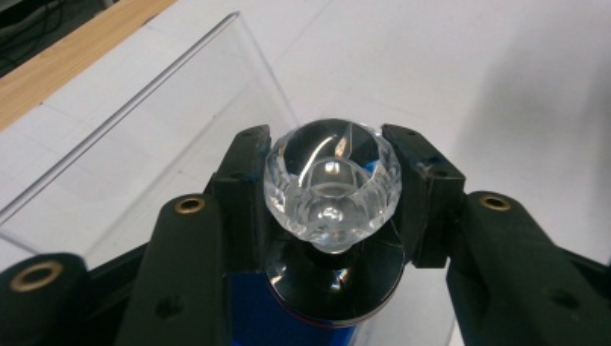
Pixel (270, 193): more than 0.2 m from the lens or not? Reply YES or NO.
NO
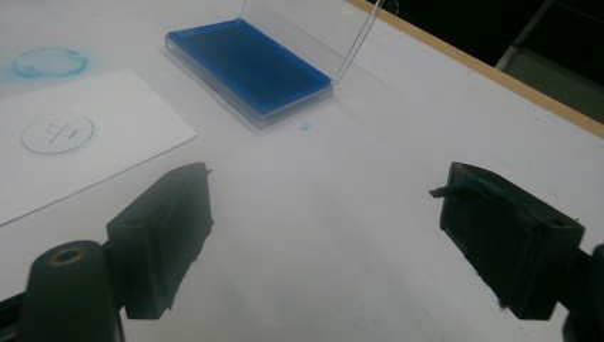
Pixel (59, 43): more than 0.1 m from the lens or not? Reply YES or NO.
YES
